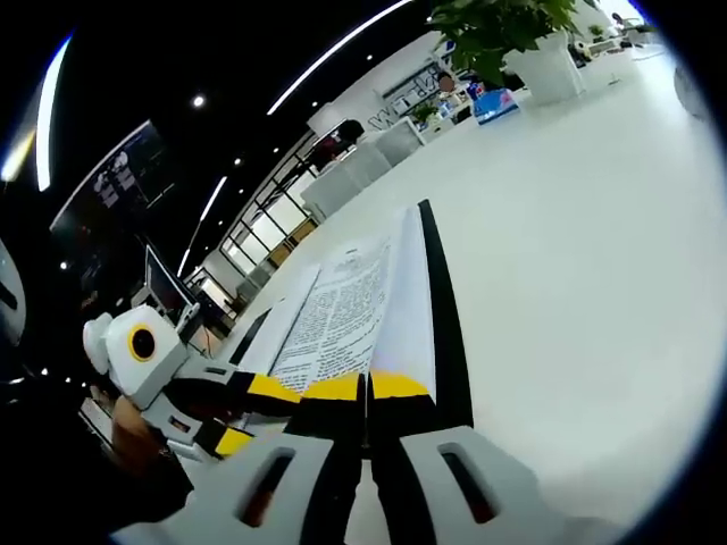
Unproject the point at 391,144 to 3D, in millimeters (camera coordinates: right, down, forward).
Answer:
(208, -975, 1687)

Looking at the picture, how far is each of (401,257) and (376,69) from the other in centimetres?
529.8

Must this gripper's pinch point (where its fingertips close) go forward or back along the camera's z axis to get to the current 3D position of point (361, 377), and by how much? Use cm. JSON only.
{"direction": "back", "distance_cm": 2.5}

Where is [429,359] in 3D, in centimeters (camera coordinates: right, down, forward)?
(3.4, 4.6, 11.4)

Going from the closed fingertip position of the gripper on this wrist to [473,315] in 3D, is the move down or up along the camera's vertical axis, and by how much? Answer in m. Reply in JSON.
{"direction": "up", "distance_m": 0.031}

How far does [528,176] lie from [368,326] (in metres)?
0.199

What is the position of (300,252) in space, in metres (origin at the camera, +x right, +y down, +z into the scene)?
(-0.247, -0.065, 0.899)

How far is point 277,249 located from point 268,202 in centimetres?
118.7

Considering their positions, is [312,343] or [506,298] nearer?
[506,298]

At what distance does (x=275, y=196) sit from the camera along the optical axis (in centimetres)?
542.6

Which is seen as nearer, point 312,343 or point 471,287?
point 471,287

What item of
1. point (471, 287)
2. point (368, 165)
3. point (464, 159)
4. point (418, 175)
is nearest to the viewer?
point (471, 287)

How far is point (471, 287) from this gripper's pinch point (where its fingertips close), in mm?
70

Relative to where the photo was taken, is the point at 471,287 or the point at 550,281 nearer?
the point at 550,281

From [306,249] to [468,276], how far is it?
774 mm

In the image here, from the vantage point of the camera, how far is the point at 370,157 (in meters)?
1.208

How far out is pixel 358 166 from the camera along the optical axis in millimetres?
1235

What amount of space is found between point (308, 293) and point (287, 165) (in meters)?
5.900

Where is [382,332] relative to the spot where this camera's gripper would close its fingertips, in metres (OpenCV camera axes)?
(0.001, -0.012, 0.033)

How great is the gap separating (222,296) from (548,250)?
243.23 inches

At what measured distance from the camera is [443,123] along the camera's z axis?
218.4 centimetres

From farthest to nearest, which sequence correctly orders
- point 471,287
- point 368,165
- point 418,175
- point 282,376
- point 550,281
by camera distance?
point 368,165 → point 418,175 → point 282,376 → point 471,287 → point 550,281

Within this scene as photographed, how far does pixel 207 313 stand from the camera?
0.706 metres

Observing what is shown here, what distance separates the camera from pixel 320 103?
4.235 meters

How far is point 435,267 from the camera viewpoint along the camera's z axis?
181 mm

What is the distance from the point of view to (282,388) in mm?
140

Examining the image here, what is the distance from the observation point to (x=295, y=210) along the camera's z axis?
18.268ft
